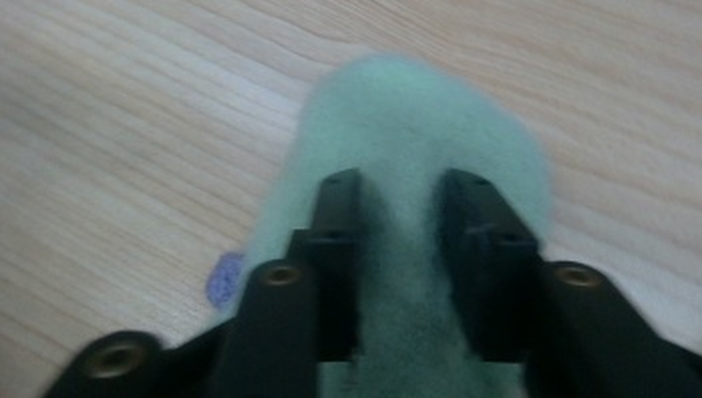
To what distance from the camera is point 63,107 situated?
13.9cm

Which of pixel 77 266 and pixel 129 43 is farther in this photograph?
pixel 129 43

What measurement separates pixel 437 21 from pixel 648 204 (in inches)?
3.43

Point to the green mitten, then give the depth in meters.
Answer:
[417,139], 0.096 meters

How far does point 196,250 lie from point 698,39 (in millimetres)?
175

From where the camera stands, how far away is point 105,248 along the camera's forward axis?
12.2 cm

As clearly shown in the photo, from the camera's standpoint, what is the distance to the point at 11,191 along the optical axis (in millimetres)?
129

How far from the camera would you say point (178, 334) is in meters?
0.113

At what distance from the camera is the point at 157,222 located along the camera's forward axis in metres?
0.124

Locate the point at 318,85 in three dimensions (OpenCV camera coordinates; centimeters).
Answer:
(-1.0, -3.6, 13.9)

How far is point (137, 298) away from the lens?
11.7 centimetres

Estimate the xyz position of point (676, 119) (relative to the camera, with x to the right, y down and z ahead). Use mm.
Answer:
(101, -25, 132)

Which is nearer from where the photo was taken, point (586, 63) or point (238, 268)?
point (238, 268)

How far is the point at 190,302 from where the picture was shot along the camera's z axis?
116 millimetres

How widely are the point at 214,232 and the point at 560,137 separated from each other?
0.346ft

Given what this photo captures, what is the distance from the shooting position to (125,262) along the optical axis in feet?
0.395

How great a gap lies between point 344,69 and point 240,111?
0.118ft
